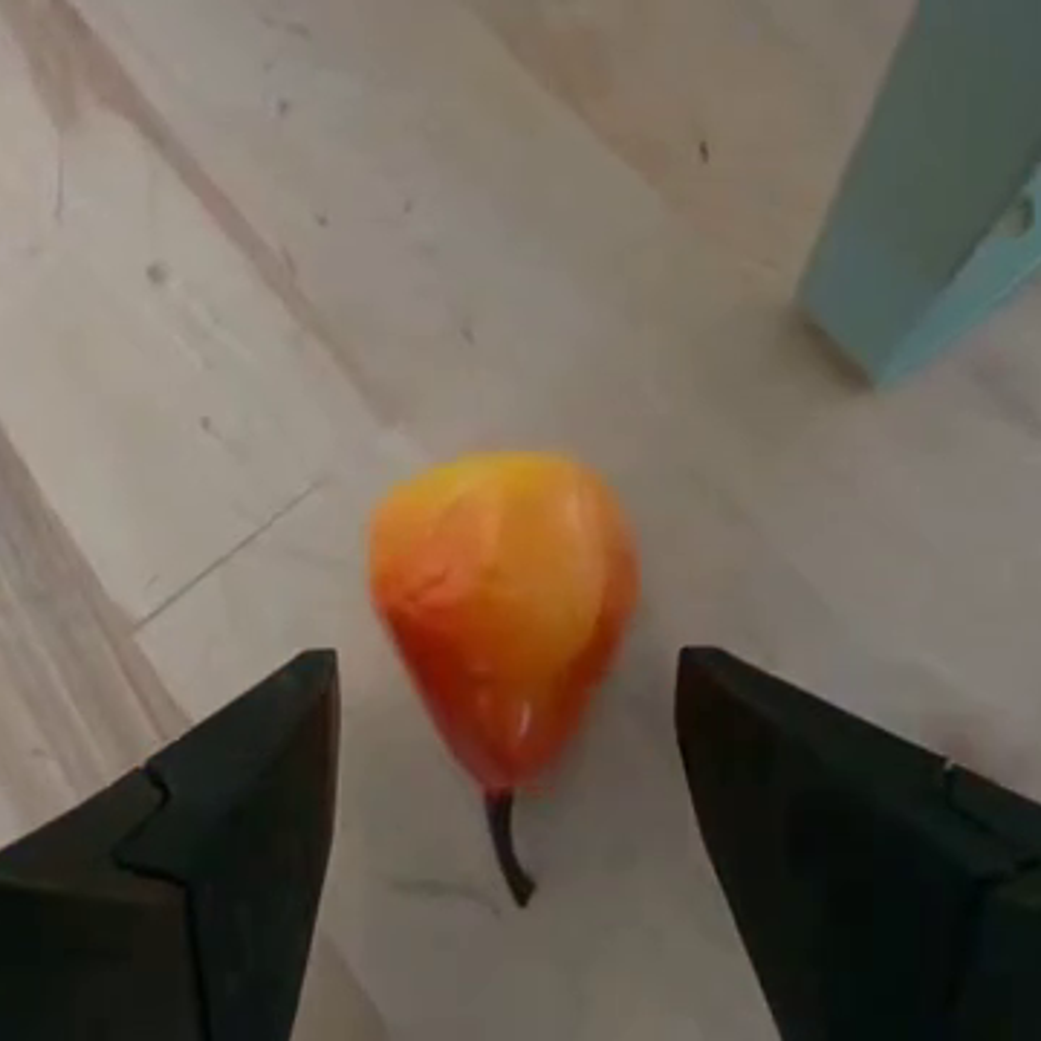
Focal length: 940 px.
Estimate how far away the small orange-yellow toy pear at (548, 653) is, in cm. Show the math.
Physical span ~ 2.6 cm
Edges: (428, 710), (632, 614)
Apparent span = sqrt((632 - 428)**2 + (710 - 614)**2) = 225 px
Depth = focal length * physical span / apparent span = 940 * 2.6 / 225 = 10.9 cm
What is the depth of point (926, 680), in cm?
10.8
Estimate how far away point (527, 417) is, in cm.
12.4
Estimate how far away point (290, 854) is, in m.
0.08
